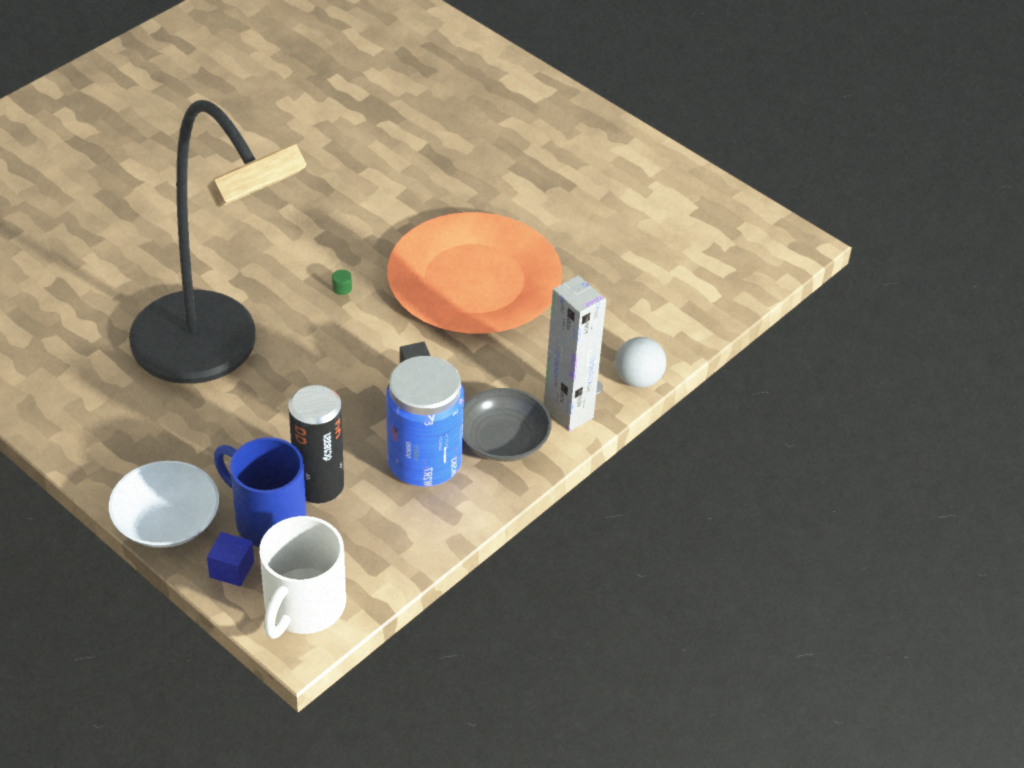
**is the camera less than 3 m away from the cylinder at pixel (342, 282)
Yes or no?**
yes

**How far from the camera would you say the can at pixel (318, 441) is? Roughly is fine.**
1.9 m

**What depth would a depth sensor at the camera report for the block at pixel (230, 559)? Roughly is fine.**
1.9 m

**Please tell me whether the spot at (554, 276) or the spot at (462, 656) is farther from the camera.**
the spot at (462, 656)

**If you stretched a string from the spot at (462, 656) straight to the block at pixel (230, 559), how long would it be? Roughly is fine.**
0.9 m

